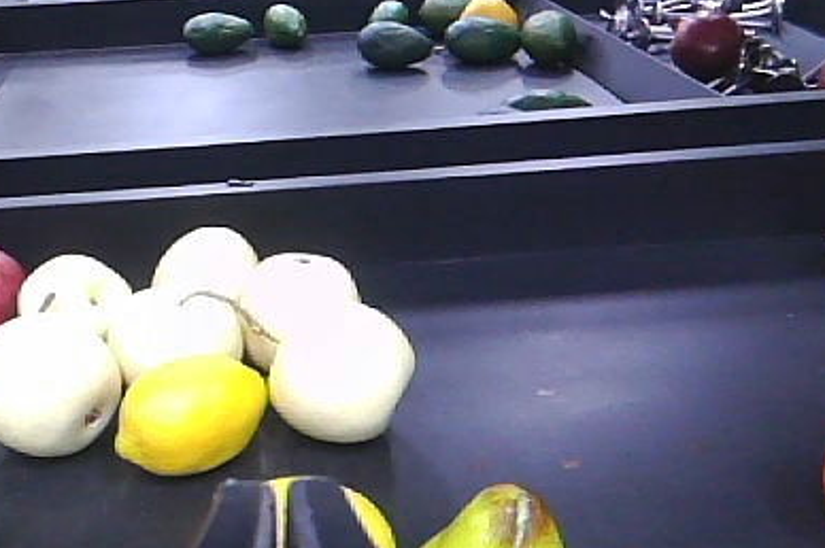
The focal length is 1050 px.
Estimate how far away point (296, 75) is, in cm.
139.0
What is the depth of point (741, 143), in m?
0.92
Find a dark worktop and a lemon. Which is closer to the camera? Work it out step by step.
Dark worktop: at (617, 394), depth ≈ 65.2 cm
Lemon: at (192, 415), depth ≈ 57.7 cm
Compare the depths: 57.7 < 65.2
Answer: lemon
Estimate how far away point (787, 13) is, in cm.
145.6
